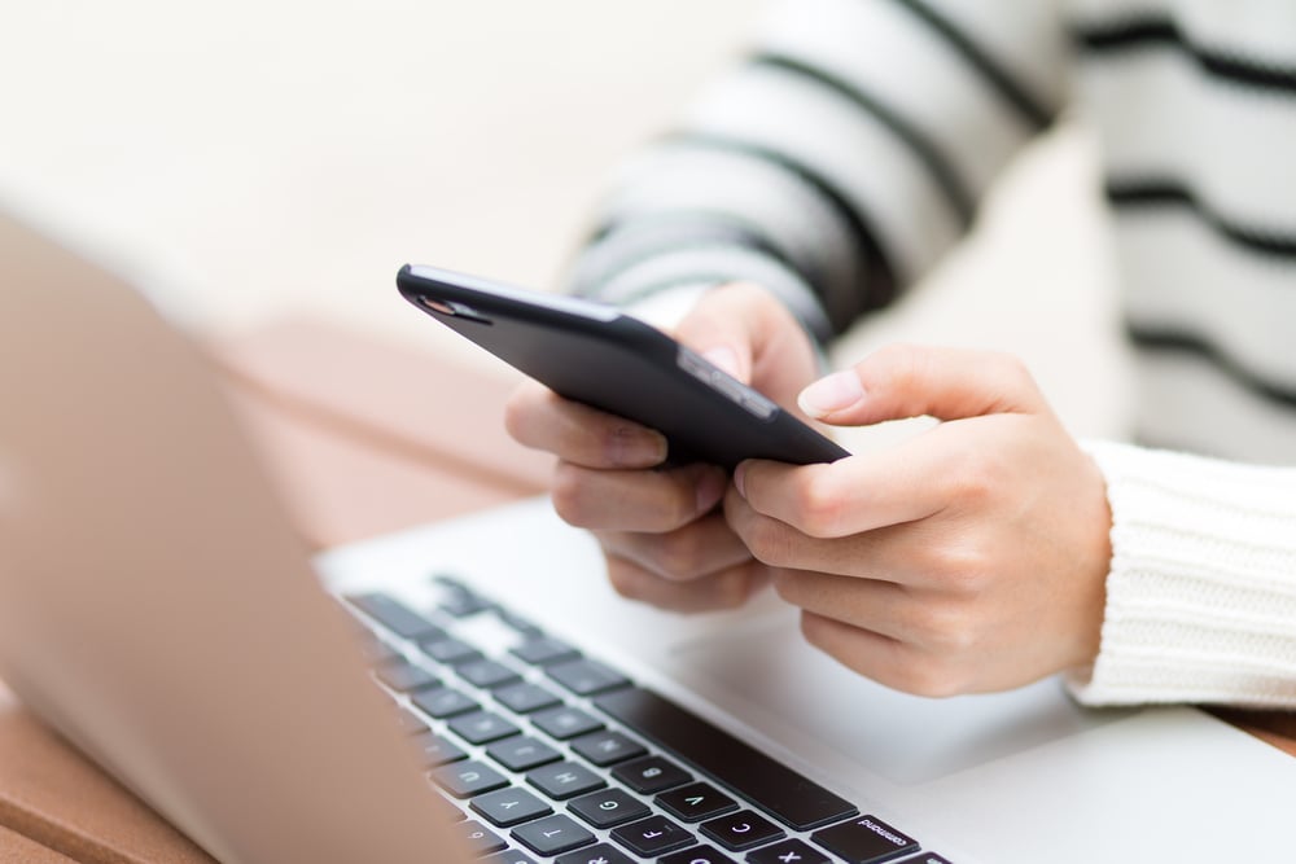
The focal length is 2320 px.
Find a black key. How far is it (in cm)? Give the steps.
Location: (726, 758)
Opposite edges: (607, 693), (845, 818)
Apparent size = √((845 - 607)² + (818 - 693)²) = 269 px
Real size ≈ 7.7 cm
Distance from the camera = focal length × real size / apparent size = 2320 × 7.7 / 269 = 66.4 cm
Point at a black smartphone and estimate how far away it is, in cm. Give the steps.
Location: (618, 369)
Opposite edges: (401, 272), (836, 459)
Apparent size = √((836 - 401)² + (459 - 272)²) = 473 px
Real size ≈ 12.6 cm
Distance from the camera = focal length × real size / apparent size = 2320 × 12.6 / 473 = 61.8 cm
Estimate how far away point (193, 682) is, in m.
0.51
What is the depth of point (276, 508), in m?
0.47
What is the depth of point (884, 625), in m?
0.68
